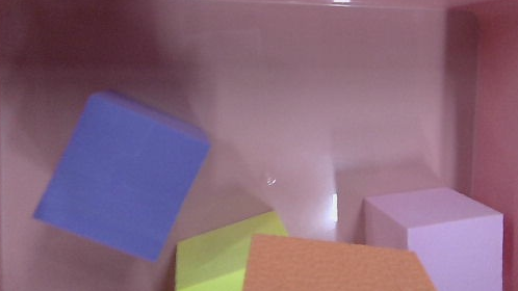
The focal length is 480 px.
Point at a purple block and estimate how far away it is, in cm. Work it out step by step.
Location: (132, 158)
Opposite edges: (67, 149), (181, 203)
Apparent span = √((181 - 67)² + (203 - 149)²) = 126 px
Physical span ≈ 6.0 cm
Depth = focal length · physical span / apparent span = 480 · 6.0 / 126 = 22.9 cm
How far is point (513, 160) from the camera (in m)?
0.321
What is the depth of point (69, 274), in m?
0.288
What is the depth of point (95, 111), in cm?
22.9
